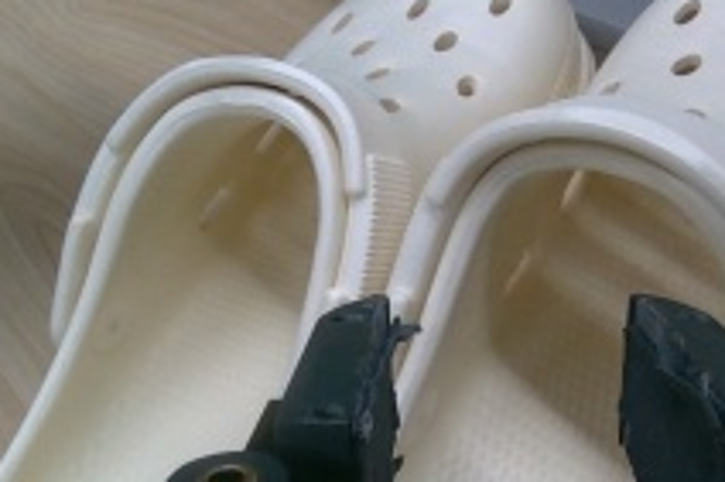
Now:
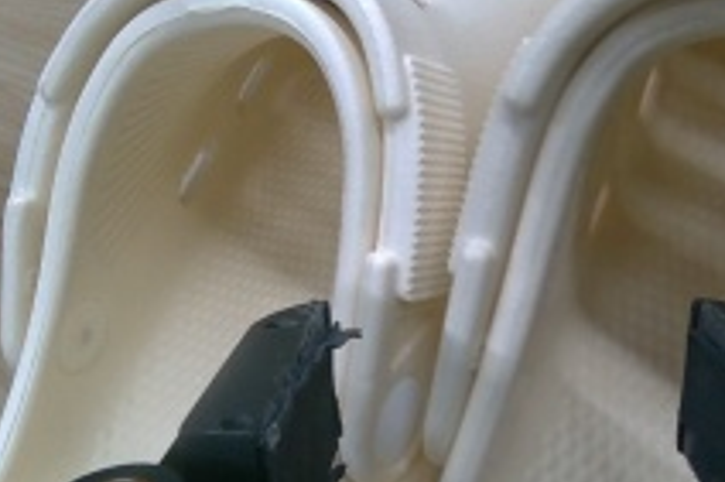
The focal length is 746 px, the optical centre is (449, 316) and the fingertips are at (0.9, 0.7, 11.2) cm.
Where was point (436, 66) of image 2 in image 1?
[392, 161]
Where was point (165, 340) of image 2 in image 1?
[173, 334]
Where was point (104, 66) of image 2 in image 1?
[157, 131]
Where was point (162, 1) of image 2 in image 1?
[204, 92]
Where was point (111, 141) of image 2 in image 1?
[154, 183]
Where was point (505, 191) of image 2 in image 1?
[424, 258]
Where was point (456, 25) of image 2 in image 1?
[418, 126]
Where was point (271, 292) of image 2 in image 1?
[263, 308]
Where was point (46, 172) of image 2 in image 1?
[103, 200]
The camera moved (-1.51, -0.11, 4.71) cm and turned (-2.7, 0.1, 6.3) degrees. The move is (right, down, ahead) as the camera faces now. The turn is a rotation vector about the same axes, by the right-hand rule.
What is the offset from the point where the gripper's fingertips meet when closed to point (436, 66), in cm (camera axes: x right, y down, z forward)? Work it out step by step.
Match in image 1: (392, 161)
Lens distortion: small
With the camera's turn undone = (392, 161) rotated by (2.7, -0.1, -6.3) degrees = (371, 131)
Parallax in x = 371 - 436 = -65 px
Pixels from centre = 371 - 449 = -78 px
Depth = (focal length × move right - pixels from centre × move ahead) / parallax = (746 × (-1.51) - (-78) × 4.71) / (-65) = (-1126.46 - (-367.38)) / (-65) = -759.08 / (-65) = 11.7 cm
Right of the camera = (x - centre x) × depth / focal length = (436 - 449) × 11.7 / 746 = -0.2 cm
Down from the camera = (y - centre y) × depth / focal length = (66 - 316) × 11.7 / 746 = -3.9 cm
Offset = (right, down, depth) - fingertips = (-0.2, -3.9, 11.7) - (0.9, 0.7, 11.2) = (-1.1, -4.6, 0.5) cm
Would the fingertips close on that exact spot? no
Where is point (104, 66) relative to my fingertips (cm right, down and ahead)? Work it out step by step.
Match in image 1: (157, 131)
Lens distortion: small
With the camera's turn undone = (157, 131) rotated by (2.7, -0.1, -6.3) degrees = (131, 127)
Parallax in y = 127 - 66 = 61 px
Pixels from centre = 127 - 316 = -189 px
Depth = (focal length × move down - pixels from centre × move ahead) / parallax = (746 × (-0.11) - (-189) × 4.71) / 61 = (-82.06 - (-890.19)) / 61 = 808.13 / 61 = 13.2 cm
Right of the camera = (x - centre x) × depth / focal length = (104 - 449) × 13.2 / 746 = -6.1 cm
Down from the camera = (y - centre y) × depth / focal length = (66 - 316) × 13.2 / 746 = -4.4 cm
Offset = (right, down, depth) - fingertips = (-6.1, -4.4, 13.2) - (0.9, 0.7, 11.2) = (-7.0, -5.1, 2.0) cm
Would the fingertips close on that exact spot? no
